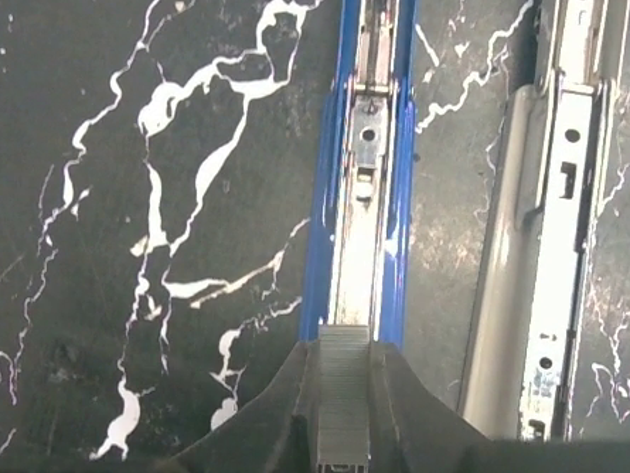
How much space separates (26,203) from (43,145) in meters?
0.021

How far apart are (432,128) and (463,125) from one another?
11 millimetres

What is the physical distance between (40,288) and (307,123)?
4.30 inches

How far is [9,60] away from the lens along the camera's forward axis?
0.752ft

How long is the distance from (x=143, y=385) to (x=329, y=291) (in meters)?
0.077

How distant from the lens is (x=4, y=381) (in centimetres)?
21.5

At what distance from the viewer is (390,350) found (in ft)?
0.430

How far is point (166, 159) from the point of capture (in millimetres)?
221

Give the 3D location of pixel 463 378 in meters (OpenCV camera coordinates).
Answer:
(0.051, 0.049, 0.204)

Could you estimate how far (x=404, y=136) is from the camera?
200 mm

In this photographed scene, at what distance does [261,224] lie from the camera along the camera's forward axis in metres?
0.216

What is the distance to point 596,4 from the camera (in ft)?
0.640

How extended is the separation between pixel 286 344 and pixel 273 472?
13.6cm

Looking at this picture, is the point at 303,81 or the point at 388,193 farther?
the point at 303,81

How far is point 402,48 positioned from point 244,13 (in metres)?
0.064

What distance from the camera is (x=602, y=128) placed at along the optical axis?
0.188 m

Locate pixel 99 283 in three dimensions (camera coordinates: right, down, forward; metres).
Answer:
(-0.074, 0.017, 0.217)

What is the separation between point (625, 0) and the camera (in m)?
0.193

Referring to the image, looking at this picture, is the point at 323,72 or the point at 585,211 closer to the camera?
the point at 585,211

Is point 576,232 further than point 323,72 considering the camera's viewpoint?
No

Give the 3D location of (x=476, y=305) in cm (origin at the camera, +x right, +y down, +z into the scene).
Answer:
(5.5, 2.4, 20.6)
